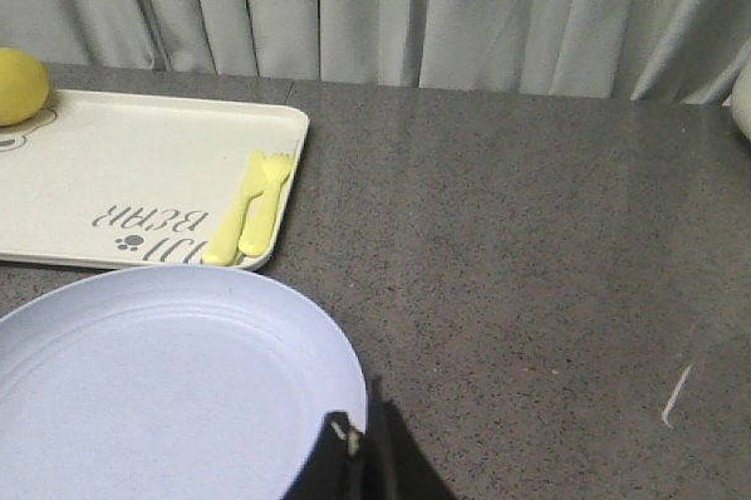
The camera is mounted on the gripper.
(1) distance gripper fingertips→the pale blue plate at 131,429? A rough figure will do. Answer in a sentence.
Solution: The gap is 26 cm.
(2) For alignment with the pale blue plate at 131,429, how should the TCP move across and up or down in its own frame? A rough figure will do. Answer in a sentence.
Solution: Move 13 cm to the left and 12 cm down.
